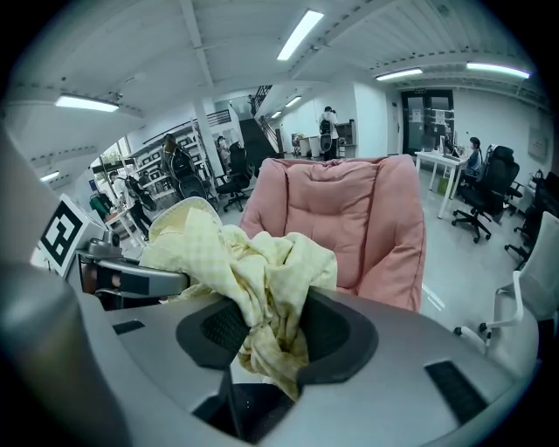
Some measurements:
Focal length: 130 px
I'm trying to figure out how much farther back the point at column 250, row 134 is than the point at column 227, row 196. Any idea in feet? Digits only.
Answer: 4.2
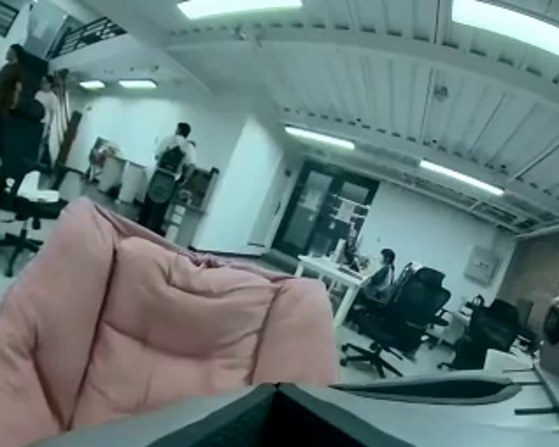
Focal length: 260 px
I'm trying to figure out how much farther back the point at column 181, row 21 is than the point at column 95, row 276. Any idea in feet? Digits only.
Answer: 7.9
